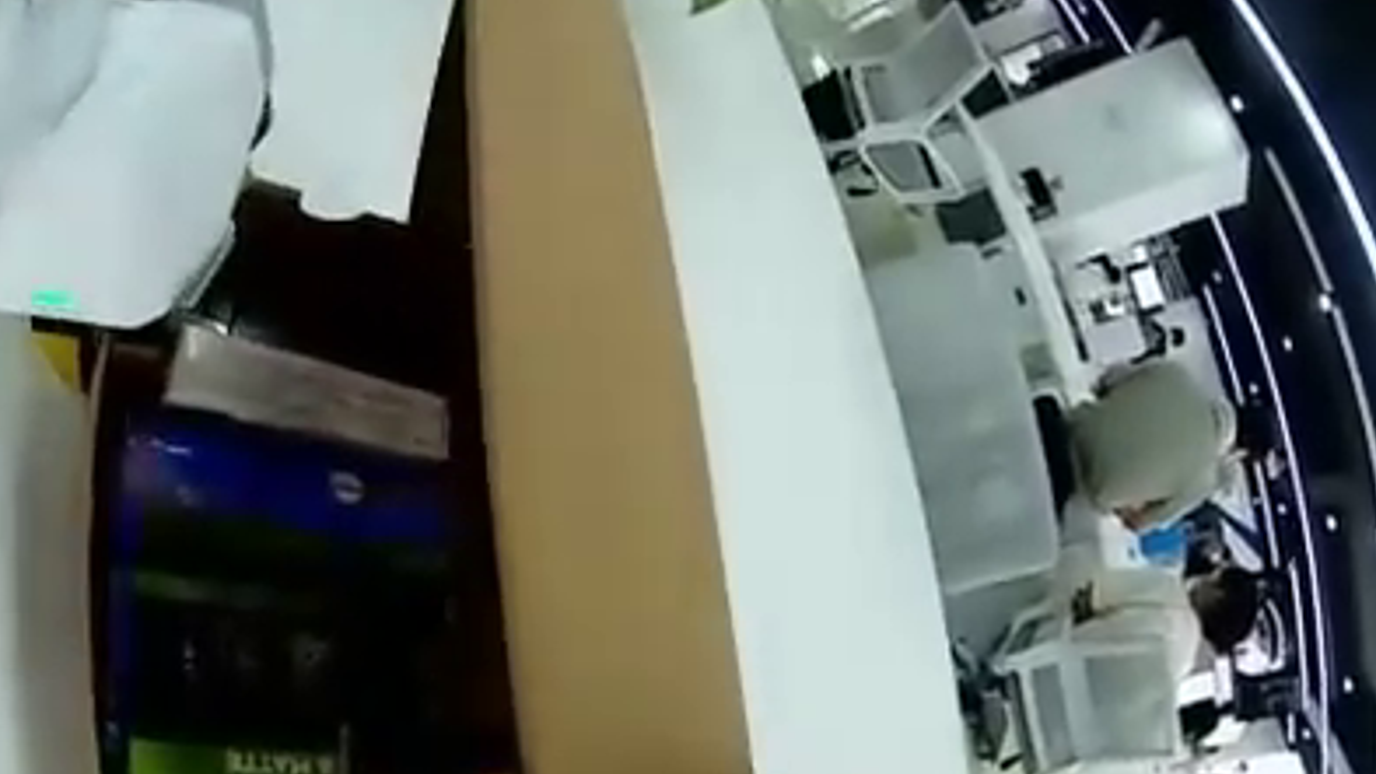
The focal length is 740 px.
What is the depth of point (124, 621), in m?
0.19
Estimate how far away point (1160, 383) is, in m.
1.78
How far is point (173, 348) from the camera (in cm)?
22.7
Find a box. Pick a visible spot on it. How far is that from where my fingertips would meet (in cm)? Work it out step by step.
Where the fingertips would meet: at (667, 760), depth ≈ 12.8 cm
Box: at (551, 253), depth ≈ 13.5 cm
Ahead = object depth - fingertip depth = 13.5 - 12.8 = 0.7 cm
Right of the fingertips ≈ -2.1 cm
Down from the fingertips ≈ -9.3 cm
Straight-line distance = √(ahead² + right² + down²) = √(0.7² + (-2.1)² + (-9.3)²) = 9.6 cm
